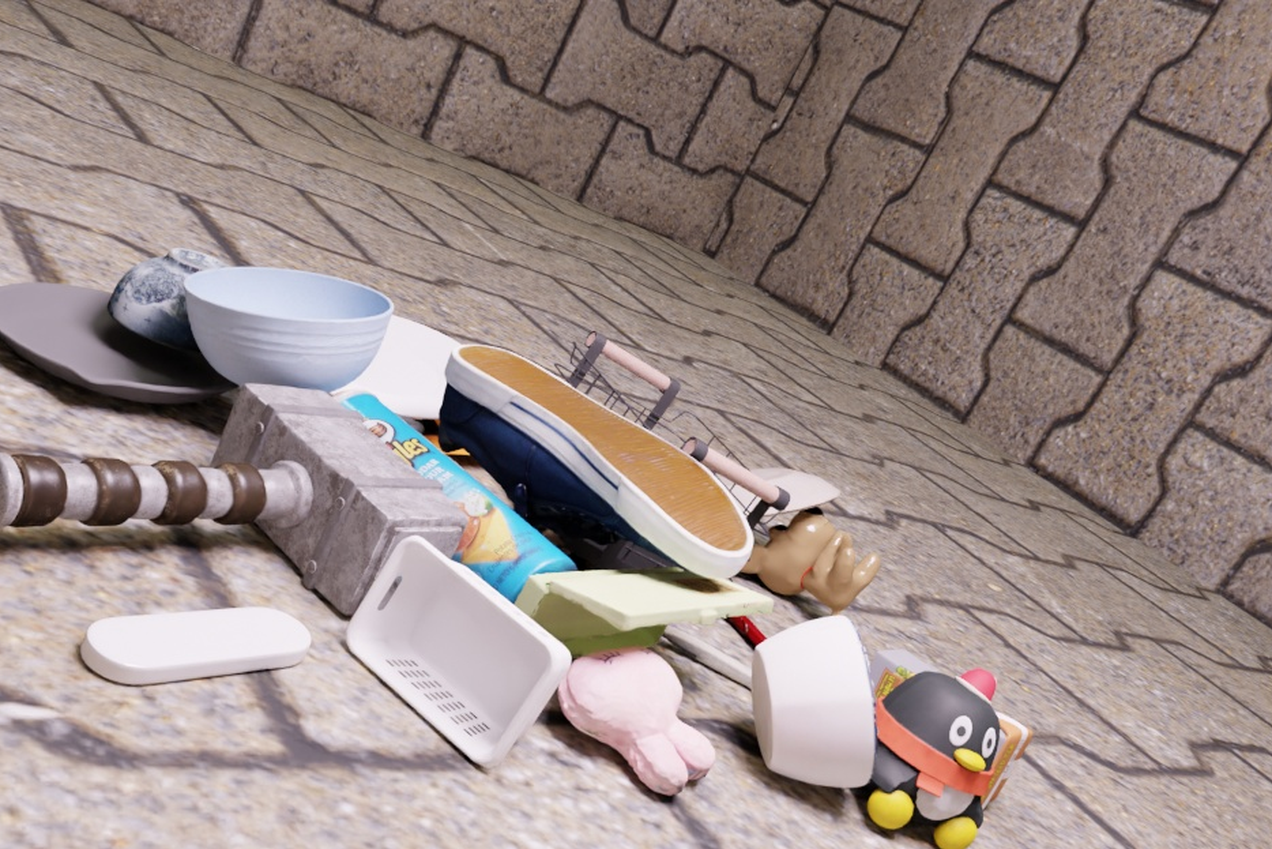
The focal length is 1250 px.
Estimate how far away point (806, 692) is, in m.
0.83
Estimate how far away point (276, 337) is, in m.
0.89
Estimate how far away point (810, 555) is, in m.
1.13
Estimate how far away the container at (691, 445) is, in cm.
108.5
